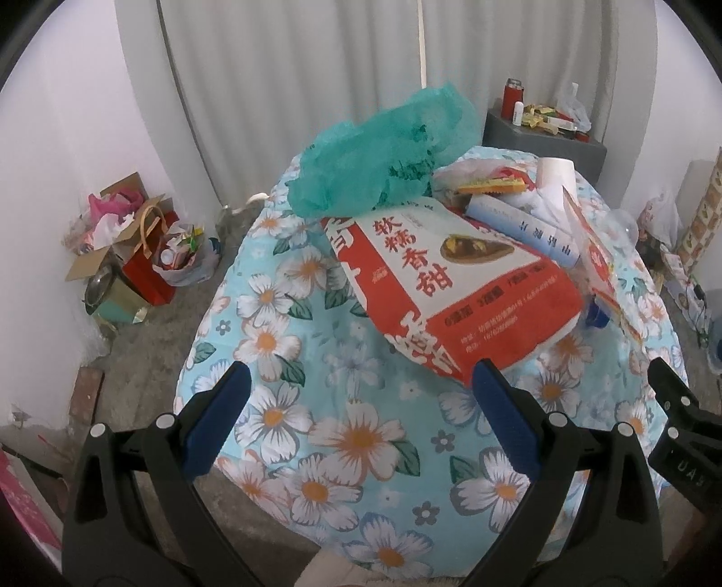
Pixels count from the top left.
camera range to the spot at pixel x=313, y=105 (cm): 98.3
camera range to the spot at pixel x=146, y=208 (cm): 77.6
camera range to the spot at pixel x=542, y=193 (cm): 26.1
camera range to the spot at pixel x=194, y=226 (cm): 103.3
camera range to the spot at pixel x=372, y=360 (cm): 22.1
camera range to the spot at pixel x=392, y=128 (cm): 23.9
